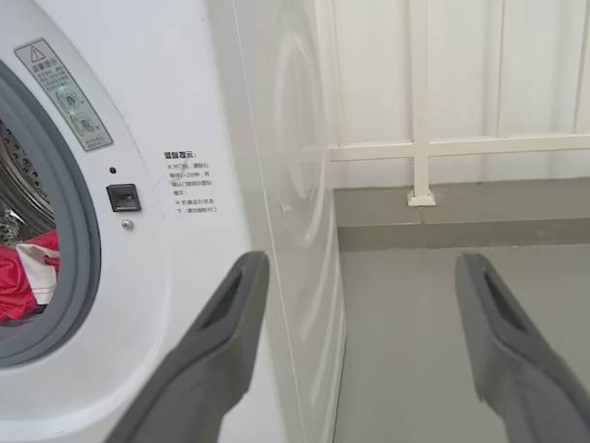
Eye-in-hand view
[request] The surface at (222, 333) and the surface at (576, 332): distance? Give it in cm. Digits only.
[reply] 97.8
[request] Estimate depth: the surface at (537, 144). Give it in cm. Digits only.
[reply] 122.7
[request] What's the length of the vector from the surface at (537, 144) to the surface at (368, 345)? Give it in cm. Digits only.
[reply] 75.3
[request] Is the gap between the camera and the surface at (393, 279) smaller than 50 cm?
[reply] No
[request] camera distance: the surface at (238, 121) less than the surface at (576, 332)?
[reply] Yes
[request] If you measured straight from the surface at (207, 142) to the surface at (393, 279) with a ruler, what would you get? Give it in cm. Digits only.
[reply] 86.5
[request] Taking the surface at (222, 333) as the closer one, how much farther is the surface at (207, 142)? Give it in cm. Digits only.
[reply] 25.0
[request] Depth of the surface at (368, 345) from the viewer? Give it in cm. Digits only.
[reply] 92.0
